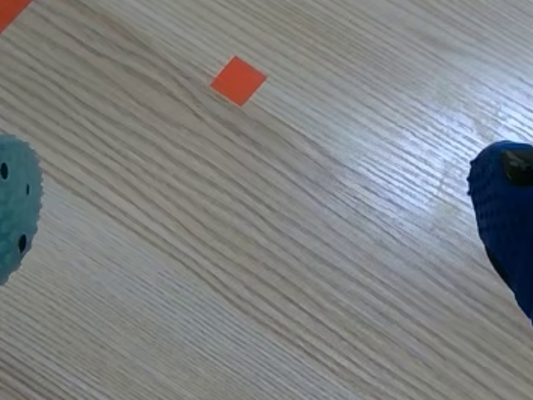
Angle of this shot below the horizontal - 76°
